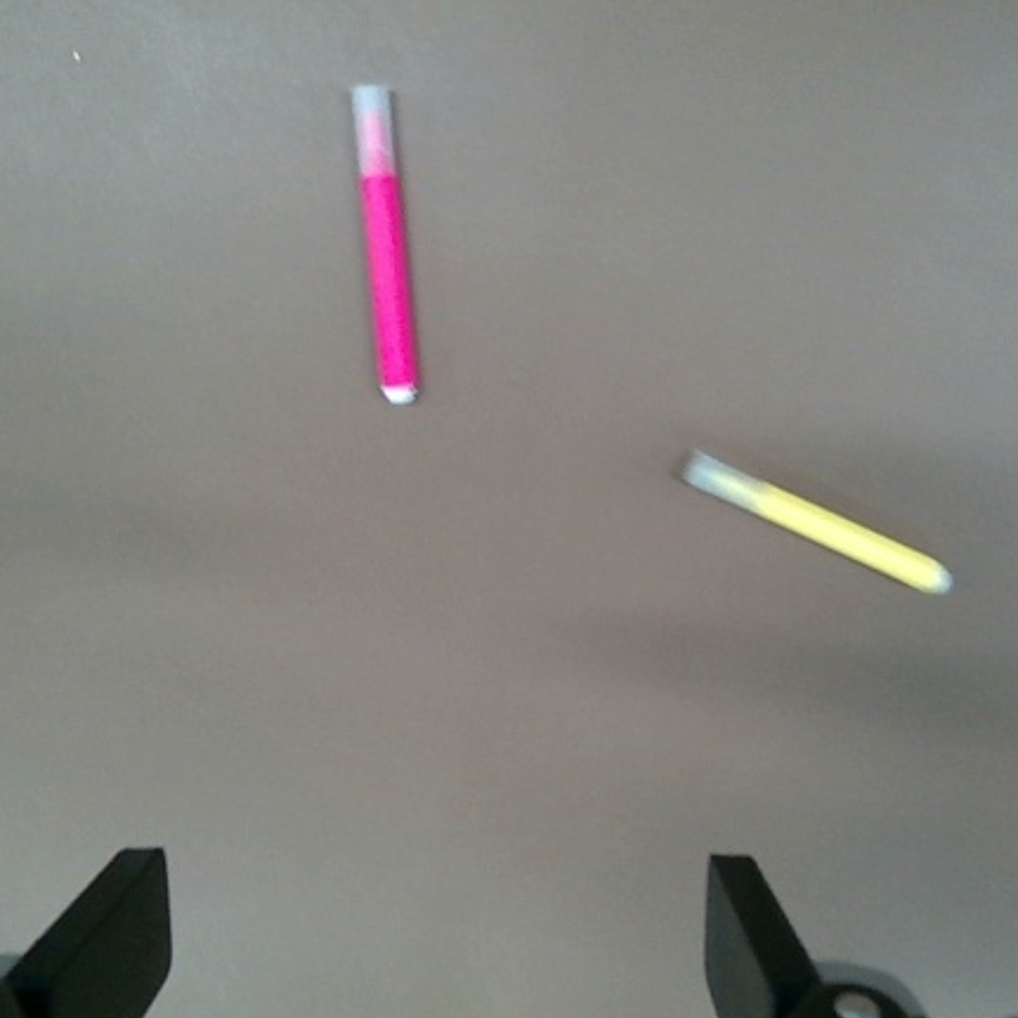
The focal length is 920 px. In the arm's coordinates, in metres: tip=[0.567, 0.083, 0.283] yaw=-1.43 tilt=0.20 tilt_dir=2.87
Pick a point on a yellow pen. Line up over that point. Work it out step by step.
Yellow pen: pixel (709, 475)
Where the gripper would land: (528, 493)
Error right in the picture ≈ 0.084 m
Error up in the picture ≈ 0.009 m
Picture right, in the arm's axes = (cos(yaw), sin(yaw)) = (cos(-1.43), sin(-1.43)) = (0.140, -0.990)
Picture up, in the arm's axes = (-sin(yaw), cos(yaw)) = (0.990, 0.140)
Move = error right × picture right + error up × picture up = 0.084 × (0.140, -0.990) + 0.009 × (0.990, 0.140) = (0.021, -0.082) m
Target = tip + move = (0.567, 0.083) + (0.021, -0.082) = (0.588, 0.001) m
Length of the move = √(0.021² + (-0.082)²) = 0.085 m
Already lined up (within 0.02 m)? 0.085 ≥ 0.02, so no
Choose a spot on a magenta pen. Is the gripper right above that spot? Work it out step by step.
Magenta pen: pixel (369, 102)
Where the gripper would land: (528, 493)
Error right in the picture ≈ -0.067 m
Error up in the picture ≈ 0.170 m
Picture right, in the arm's axes = (cos(yaw), sin(yaw)) = (cos(-1.43), sin(-1.43)) = (0.140, -0.990)
Picture up, in the arm's axes = (-sin(yaw), cos(yaw)) = (0.990, 0.140)
Move = error right × picture right + error up × picture up = -0.067 × (0.140, -0.990) + 0.170 × (0.990, 0.140) = (0.159, 0.090) m
Target = tip + move = (0.567, 0.083) + (0.159, 0.090) = (0.726, 0.173) m
Length of the move = √(0.159² + 0.090²) = 0.183 m
Lined up (within 0.02 m)? 0.183 ≥ 0.02, so no
